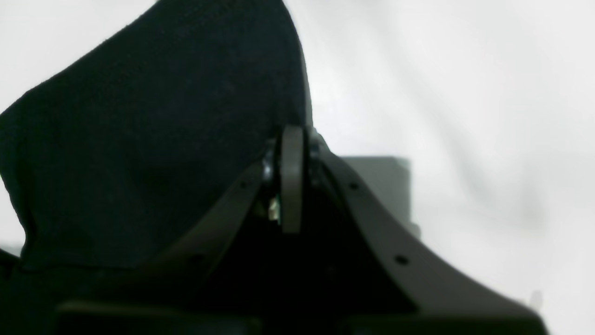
Please identify which of pixel (327,193) and pixel (293,111) is nearest the camera.
Pixel (327,193) is in front.
Camera-to-pixel (489,72) range?
Pixel (489,72) sits about 113 millimeters away.
Give the depth of pixel (225,54) relative to the camera.
About 122 millimeters.
what is the distance from camera to pixel (39,43) minus the distance to pixel (337,71)
It's 24 millimeters farther away.
